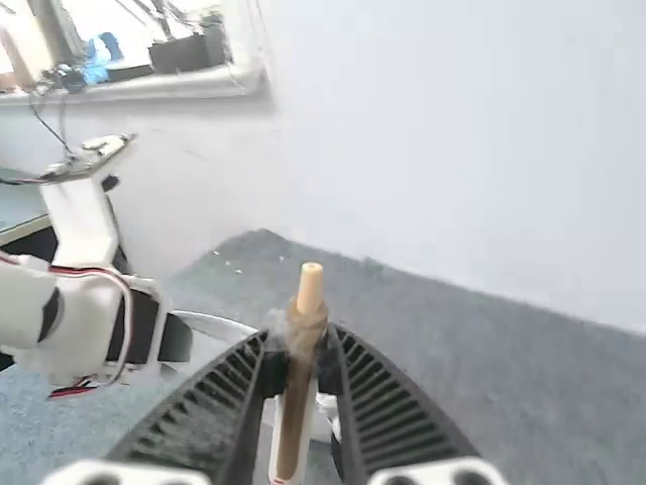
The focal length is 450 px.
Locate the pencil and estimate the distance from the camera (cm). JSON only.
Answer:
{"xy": [298, 364], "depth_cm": 11.8}

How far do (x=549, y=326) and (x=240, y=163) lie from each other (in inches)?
18.99

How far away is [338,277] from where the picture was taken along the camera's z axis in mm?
594

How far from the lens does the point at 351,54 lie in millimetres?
498

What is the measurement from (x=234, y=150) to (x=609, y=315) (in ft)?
1.755

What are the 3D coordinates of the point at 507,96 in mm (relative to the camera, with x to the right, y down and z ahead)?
(161, -135, 422)

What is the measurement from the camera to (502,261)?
50.1 cm

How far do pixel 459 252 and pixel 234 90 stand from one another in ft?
1.184

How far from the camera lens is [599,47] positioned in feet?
1.183

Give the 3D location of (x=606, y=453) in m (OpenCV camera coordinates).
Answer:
(0.205, 0.157, 0.340)

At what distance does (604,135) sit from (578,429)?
242 mm

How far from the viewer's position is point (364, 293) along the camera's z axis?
55.5 centimetres

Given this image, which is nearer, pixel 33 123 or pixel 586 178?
pixel 586 178

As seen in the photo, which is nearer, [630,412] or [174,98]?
[630,412]

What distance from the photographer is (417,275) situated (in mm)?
570

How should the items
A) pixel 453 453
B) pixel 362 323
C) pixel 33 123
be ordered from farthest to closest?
pixel 33 123 → pixel 362 323 → pixel 453 453

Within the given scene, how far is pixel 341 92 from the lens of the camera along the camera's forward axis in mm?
529

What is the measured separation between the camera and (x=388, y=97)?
0.497 m
